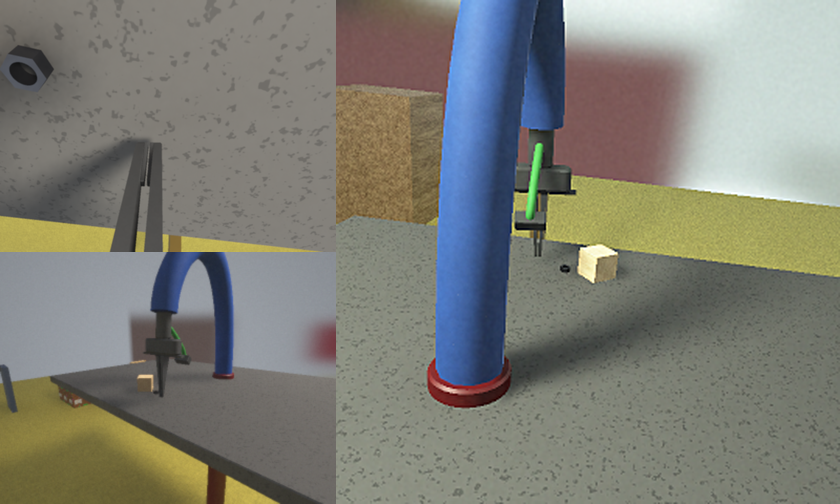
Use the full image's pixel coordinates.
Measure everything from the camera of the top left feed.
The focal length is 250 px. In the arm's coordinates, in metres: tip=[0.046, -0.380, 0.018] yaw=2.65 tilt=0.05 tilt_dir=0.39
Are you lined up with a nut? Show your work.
Nut: at (22, 75)
Spot straight below the gripper: (150, 133)
Error right in the picture: about -0.054 m
Error up in the picture: about 0.037 m
Picture right, in the arm's axes = (cos(yaw), sin(yaw)) = (cos(2.65), sin(2.65)) = (-0.882, 0.472)
Picture up, in the arm's axes = (-sin(yaw), cos(yaw)) = (-0.472, -0.882)
Move = error right * picture right + error up * picture up = -0.054 * (-0.882, 0.472) + 0.037 * (-0.472, -0.882) = (0.030, -0.058) m
Target = tip + move = (0.046, -0.380) + (0.030, -0.058) = (0.076, -0.438) m
Length of the move = sqrt(0.030^2 + (-0.058)^2) = 0.065 m
Lined up (within 0.02 m)? 0.065 >= 0.02, so no
